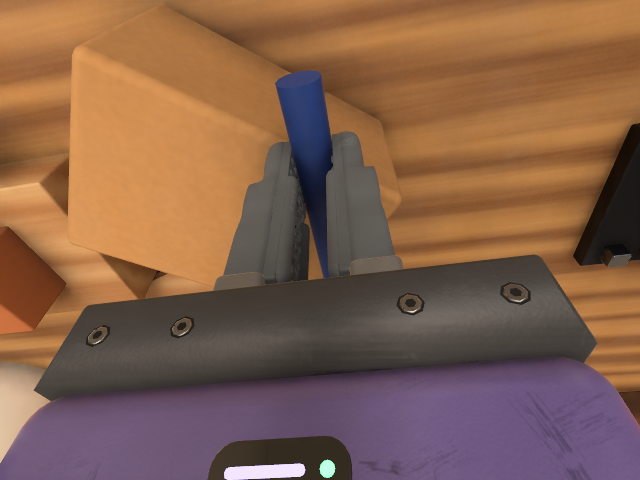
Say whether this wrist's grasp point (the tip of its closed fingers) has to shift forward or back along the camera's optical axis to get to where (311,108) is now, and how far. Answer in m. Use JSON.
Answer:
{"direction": "back", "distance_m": 0.033}

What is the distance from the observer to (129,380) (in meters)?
0.060

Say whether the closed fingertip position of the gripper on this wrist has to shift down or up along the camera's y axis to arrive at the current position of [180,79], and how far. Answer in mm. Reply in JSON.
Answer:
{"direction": "up", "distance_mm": 40}

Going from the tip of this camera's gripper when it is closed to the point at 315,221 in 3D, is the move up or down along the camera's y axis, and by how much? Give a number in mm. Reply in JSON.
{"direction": "down", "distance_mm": 24}

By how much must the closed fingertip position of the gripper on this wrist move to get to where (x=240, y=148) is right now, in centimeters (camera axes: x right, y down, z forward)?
(-3.6, -1.1, 1.1)

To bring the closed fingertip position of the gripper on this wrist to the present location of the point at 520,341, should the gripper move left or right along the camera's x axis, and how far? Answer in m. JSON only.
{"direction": "right", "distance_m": 0.032}

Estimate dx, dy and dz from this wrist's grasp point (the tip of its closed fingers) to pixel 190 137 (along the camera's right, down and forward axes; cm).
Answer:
(-5.8, -1.5, 0.8)

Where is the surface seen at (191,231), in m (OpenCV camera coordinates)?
(-0.073, -0.005, 0.197)

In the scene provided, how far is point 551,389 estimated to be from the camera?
47mm

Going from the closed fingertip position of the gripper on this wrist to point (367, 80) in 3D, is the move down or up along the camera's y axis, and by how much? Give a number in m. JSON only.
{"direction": "up", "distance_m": 0.076}

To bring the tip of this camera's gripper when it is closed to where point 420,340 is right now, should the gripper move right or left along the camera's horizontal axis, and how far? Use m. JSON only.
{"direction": "right", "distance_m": 0.017}

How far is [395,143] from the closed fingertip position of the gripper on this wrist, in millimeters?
137

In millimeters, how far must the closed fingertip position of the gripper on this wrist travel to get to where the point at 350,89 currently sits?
117

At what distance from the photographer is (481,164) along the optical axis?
0.278 meters

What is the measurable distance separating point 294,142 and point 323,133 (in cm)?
1.1

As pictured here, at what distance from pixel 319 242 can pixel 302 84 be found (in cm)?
7.1

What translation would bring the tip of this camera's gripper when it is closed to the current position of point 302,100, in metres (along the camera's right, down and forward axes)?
(-0.005, -0.014, -0.035)

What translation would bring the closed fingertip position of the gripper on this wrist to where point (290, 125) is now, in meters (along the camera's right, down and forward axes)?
(-0.010, -0.009, -0.027)

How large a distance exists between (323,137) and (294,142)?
0.011 meters

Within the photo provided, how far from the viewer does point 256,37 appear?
0.717ft
